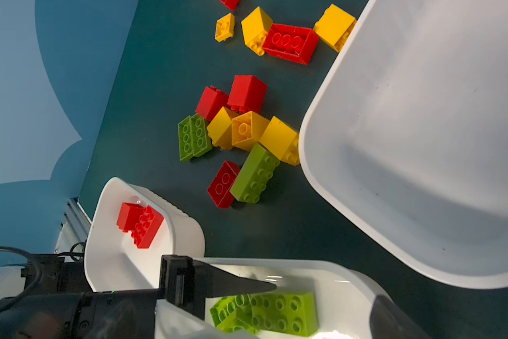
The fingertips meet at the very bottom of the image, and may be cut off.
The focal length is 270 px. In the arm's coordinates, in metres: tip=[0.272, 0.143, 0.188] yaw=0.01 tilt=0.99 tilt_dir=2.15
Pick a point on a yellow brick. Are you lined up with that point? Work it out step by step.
Yellow brick: at (278, 139)
Going straight down, the gripper lands at: (353, 282)
Offset right in the image ≈ -0.073 m
Offset up in the image ≈ 0.125 m
Image right, in the arm's axes = (cos(yaw), sin(yaw)) = (cos(0.01), sin(0.01)) = (1.000, 0.010)
Image up, in the arm's axes = (-sin(yaw), cos(yaw)) = (-0.010, 1.000)
Move = offset right × image right + offset up × image up = -0.073 × (1.000, 0.010) + 0.125 × (-0.010, 1.000) = (-0.074, 0.124) m
New position = tip + move = (0.272, 0.143) + (-0.074, 0.124) = (0.198, 0.267) m
Length of the move = √((-0.074)² + 0.124²) = 0.144 m
Lined up (within 0.02 m)? 0.144 ≥ 0.02, so no
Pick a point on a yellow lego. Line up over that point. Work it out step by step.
Yellow lego: at (334, 26)
Going straight down, the gripper lands at: (353, 282)
Offset right in the image ≈ -0.006 m
Offset up in the image ≈ 0.232 m
Image right, in the arm's axes = (cos(yaw), sin(yaw)) = (cos(0.01), sin(0.01)) = (1.000, 0.010)
Image up, in the arm's axes = (-sin(yaw), cos(yaw)) = (-0.010, 1.000)
Move = offset right × image right + offset up × image up = -0.006 × (1.000, 0.010) + 0.232 × (-0.010, 1.000) = (-0.008, 0.232) m
New position = tip + move = (0.272, 0.143) + (-0.008, 0.232) = (0.264, 0.375) m
Length of the move = √((-0.008)² + 0.232²) = 0.232 m
Lined up already (within 0.02 m)? 0.232 ≥ 0.02, so no
